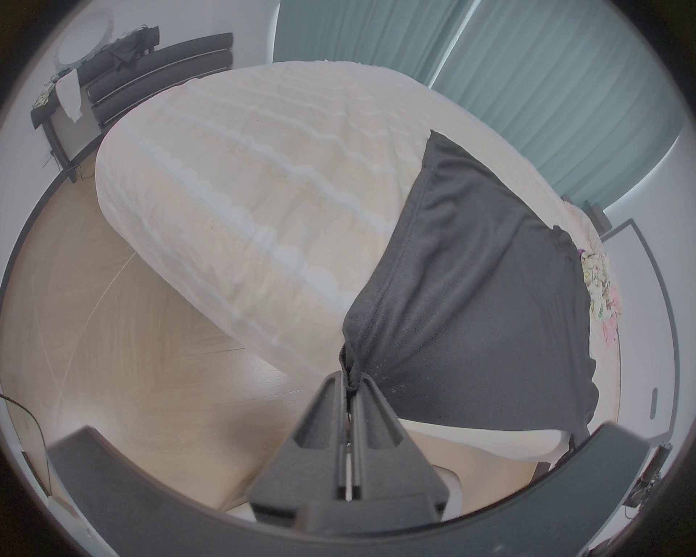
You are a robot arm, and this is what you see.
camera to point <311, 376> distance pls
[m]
0.156
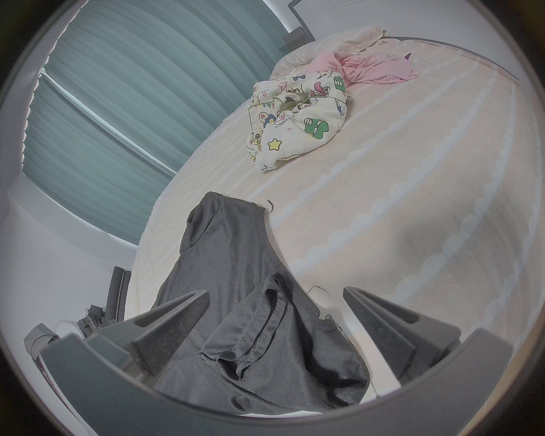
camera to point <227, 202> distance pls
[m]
0.271
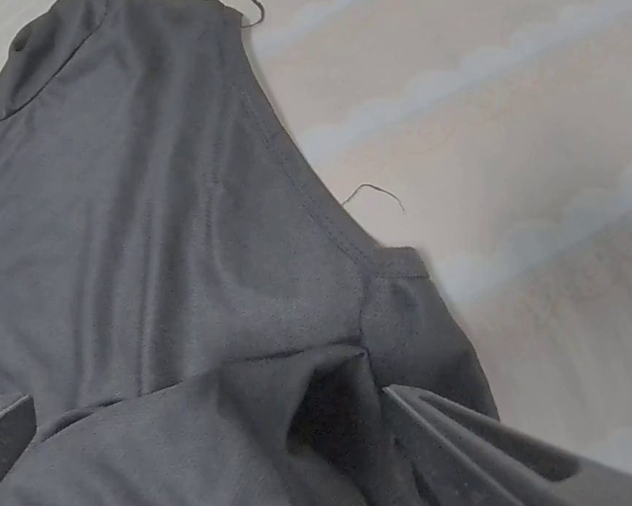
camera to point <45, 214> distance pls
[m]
0.191
